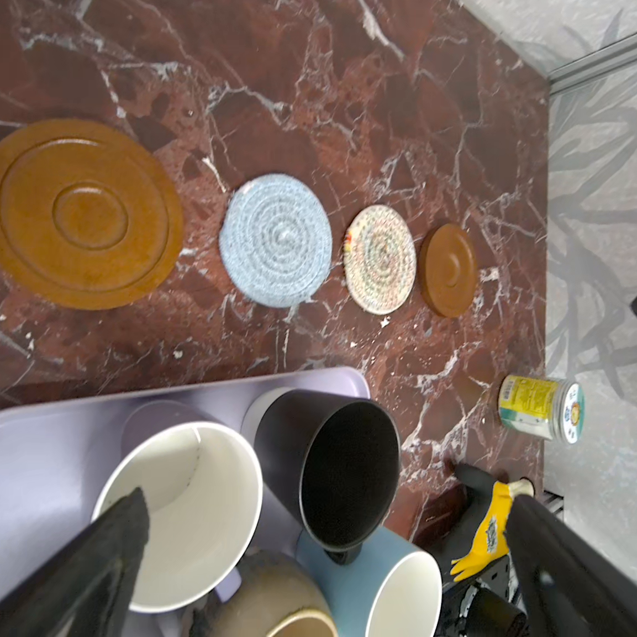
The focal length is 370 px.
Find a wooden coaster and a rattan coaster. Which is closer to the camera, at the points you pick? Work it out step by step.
Wooden coaster: pixel (75, 198), depth ≈ 23.0 cm
Rattan coaster: pixel (377, 248), depth ≈ 39.0 cm
Compare the depths: 23.0 < 39.0
Closer to the camera: wooden coaster
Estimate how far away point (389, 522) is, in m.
0.414
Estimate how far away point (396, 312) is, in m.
0.419
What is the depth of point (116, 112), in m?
0.249
